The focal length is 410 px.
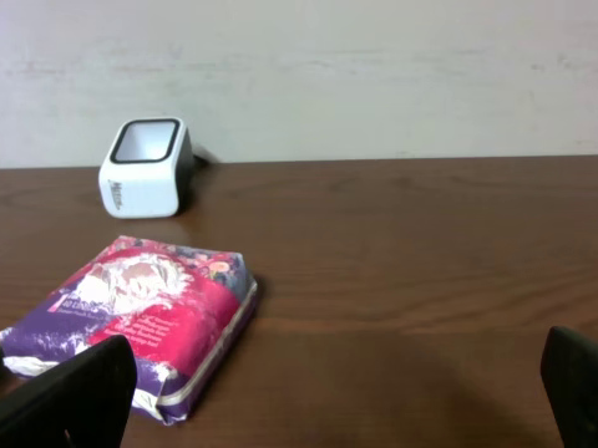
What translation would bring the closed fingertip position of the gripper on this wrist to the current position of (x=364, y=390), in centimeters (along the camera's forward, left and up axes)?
(17.7, -3.7, -7.9)

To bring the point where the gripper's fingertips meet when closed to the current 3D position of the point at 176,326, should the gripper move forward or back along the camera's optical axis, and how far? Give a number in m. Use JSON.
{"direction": "forward", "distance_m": 0.166}

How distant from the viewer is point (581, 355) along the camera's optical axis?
7.6cm

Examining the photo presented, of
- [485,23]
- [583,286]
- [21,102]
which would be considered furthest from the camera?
[21,102]

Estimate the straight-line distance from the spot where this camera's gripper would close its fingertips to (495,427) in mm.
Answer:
206

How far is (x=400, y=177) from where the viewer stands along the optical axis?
549mm

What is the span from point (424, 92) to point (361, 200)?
0.621ft

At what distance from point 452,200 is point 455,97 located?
0.166 m

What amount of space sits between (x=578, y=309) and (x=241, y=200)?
379 millimetres

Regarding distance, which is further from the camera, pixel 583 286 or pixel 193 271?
pixel 583 286

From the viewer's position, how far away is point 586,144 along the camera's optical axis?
56.9 cm

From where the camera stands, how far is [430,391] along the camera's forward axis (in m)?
0.266

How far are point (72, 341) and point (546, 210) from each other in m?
0.474

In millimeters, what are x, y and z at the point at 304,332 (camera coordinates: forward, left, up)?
(322, -5, -86)

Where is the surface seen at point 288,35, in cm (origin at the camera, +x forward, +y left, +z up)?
(52.5, 1.3, 24.5)

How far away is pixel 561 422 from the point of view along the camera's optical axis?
84 mm

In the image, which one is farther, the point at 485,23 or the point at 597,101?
the point at 597,101

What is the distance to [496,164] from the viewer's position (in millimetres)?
561

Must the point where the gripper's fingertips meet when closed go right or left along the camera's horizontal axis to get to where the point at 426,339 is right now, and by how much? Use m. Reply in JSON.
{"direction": "right", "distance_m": 0.091}

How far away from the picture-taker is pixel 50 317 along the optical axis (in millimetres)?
280

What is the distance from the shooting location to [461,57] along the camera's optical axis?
521 mm

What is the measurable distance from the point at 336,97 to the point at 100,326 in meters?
0.423

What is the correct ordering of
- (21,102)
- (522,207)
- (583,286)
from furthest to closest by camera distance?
(21,102) > (522,207) > (583,286)

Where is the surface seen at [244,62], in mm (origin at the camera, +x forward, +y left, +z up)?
(548, 71, 217)

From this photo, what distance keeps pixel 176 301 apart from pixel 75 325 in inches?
2.49

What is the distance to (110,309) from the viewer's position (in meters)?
0.275

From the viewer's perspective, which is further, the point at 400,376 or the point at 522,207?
the point at 522,207
